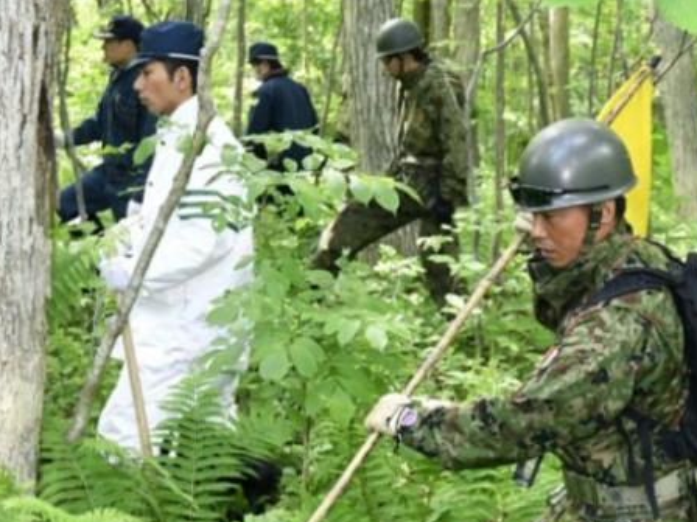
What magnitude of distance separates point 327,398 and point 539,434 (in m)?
1.38

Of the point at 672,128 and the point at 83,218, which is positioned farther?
the point at 672,128

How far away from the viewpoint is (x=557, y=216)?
13.0 feet

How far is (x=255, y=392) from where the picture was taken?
5802 millimetres

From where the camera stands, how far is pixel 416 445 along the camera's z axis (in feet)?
13.2

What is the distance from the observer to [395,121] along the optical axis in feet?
31.9

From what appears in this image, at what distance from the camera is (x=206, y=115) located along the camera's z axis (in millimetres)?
4789

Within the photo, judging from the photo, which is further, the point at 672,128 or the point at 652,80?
the point at 672,128

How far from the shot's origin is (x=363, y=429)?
5.43 meters

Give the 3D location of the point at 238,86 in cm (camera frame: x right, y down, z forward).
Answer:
(-113, -180, 1436)

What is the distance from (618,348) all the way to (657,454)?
0.42 meters

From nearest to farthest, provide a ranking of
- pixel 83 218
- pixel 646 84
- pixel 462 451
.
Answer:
pixel 462 451, pixel 646 84, pixel 83 218

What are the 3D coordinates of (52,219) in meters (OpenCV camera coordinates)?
(-1.08, -0.15, 5.12)

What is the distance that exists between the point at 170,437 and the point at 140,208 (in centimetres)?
116

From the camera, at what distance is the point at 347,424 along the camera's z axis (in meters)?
5.36

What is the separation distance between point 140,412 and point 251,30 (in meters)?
14.4

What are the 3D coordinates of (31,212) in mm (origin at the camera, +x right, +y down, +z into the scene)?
(-981, -152, 4351)

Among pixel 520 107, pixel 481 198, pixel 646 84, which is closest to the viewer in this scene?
pixel 646 84

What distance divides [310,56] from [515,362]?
8.87 metres

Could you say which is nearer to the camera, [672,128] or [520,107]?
[672,128]

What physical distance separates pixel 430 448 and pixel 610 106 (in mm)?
1563

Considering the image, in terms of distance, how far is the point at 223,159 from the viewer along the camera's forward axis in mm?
5042

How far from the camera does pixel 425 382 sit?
23.7 ft
